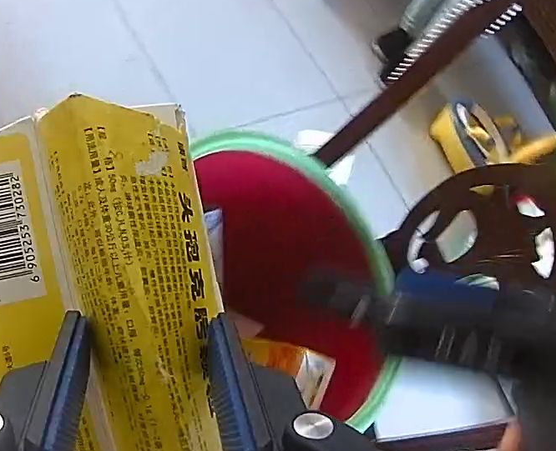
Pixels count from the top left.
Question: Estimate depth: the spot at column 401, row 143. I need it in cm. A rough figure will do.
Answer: 171 cm

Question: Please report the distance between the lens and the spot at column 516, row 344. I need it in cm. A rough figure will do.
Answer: 15 cm

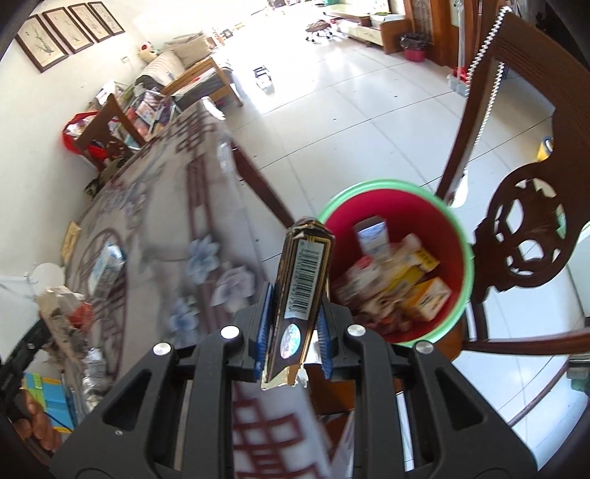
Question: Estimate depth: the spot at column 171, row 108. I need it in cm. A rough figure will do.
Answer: 149 cm

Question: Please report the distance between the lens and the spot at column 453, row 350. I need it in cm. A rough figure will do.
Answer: 37 cm

